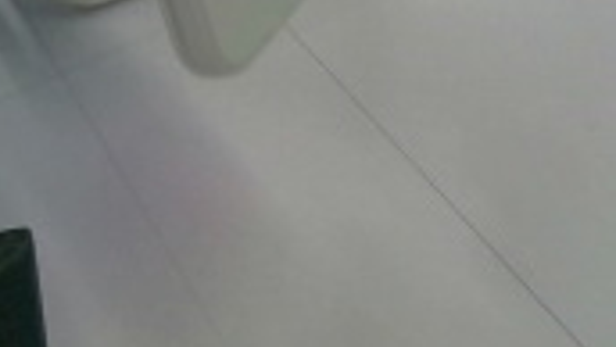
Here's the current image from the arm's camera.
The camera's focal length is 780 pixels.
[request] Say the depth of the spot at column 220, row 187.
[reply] Depth: 28.9 cm.
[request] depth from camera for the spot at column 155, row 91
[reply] About 32.5 cm.
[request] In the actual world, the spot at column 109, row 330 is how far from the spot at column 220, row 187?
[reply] Around 6.6 cm, point to point.
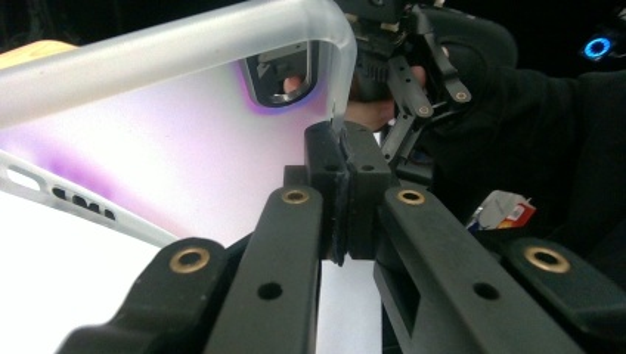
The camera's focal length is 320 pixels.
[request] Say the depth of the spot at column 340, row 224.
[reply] Depth: 9.4 cm.
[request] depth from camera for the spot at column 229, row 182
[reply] About 16.0 cm.
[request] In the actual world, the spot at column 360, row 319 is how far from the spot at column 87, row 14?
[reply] Around 197.1 cm, point to point.
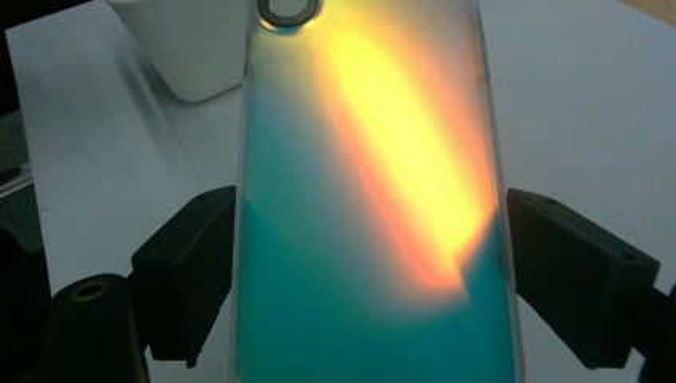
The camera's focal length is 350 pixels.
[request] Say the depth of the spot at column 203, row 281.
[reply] Depth: 7.0 cm.
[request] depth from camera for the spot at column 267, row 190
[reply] About 8.2 cm.
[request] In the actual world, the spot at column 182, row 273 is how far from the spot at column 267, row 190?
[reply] Around 2.7 cm, point to point.
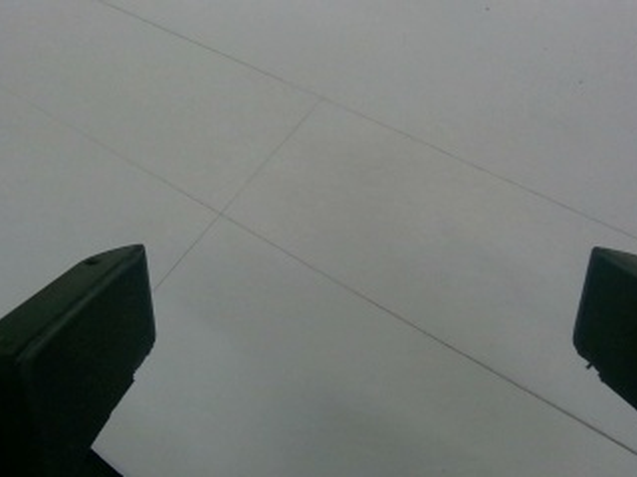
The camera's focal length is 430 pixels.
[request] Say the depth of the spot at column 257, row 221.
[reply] Depth: 21.4 cm.
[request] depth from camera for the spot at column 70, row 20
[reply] About 29.2 cm.
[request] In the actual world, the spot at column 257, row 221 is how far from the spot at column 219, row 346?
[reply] Around 6.3 cm, point to point.
